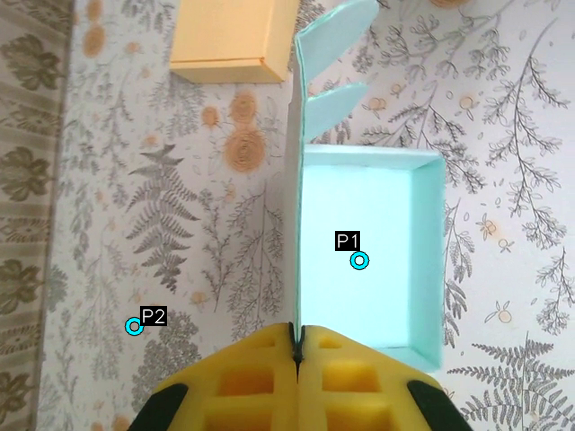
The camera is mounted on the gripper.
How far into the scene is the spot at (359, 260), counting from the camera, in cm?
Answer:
26.9
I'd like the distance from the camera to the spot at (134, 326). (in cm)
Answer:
38.2
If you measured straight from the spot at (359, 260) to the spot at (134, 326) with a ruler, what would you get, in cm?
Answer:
26.7
